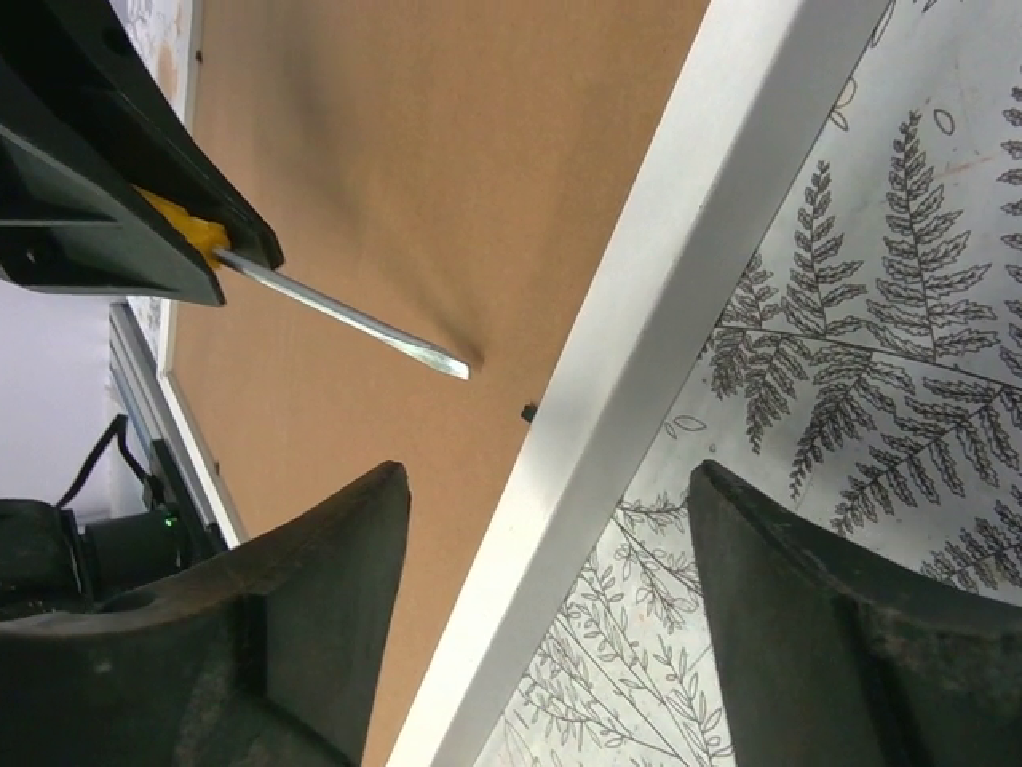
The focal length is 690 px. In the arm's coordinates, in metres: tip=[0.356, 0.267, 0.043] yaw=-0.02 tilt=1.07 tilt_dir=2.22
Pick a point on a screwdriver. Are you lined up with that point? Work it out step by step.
Screwdriver: at (203, 232)
Spot straight below the gripper: (621, 460)
Gap right in the picture ≈ -0.120 m
Gap up in the picture ≈ 0.060 m
Picture right, in the arm's axes = (cos(yaw), sin(yaw)) = (cos(-0.02), sin(-0.02)) = (1.000, -0.020)
Picture up, in the arm's axes = (-sin(yaw), cos(yaw)) = (0.020, 1.000)
Move = gap right × picture right + gap up × picture up = -0.120 × (1.000, -0.020) + 0.060 × (0.020, 1.000) = (-0.119, 0.062) m
New position = tip + move = (0.356, 0.267) + (-0.119, 0.062) = (0.237, 0.329) m
Distance to move = √((-0.119)² + 0.062²) = 0.134 m
Lined up (within 0.02 m)? 0.134 ≥ 0.02, so no
